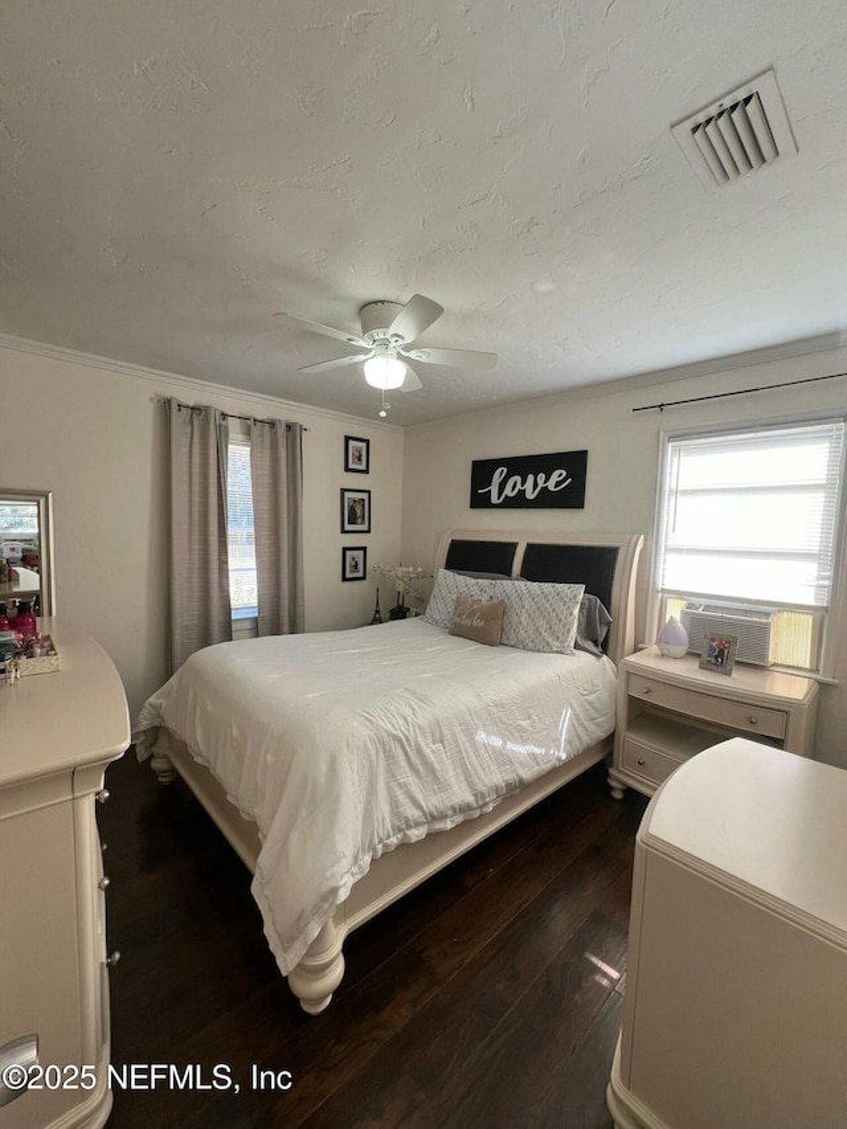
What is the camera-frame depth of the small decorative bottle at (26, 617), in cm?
175.7
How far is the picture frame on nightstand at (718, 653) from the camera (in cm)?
234.2
